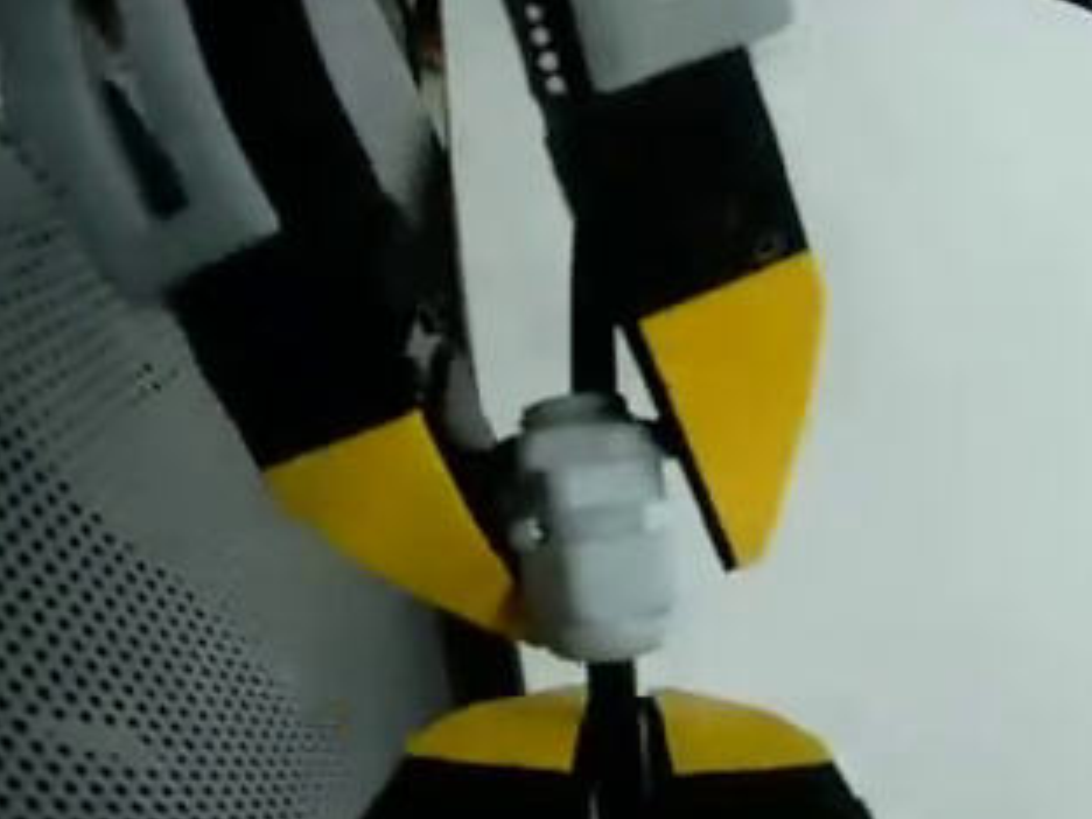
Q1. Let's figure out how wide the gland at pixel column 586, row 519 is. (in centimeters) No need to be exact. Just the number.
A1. 2

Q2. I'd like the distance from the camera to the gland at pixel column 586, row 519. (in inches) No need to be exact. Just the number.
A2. 3

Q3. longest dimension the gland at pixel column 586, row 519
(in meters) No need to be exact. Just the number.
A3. 0.03

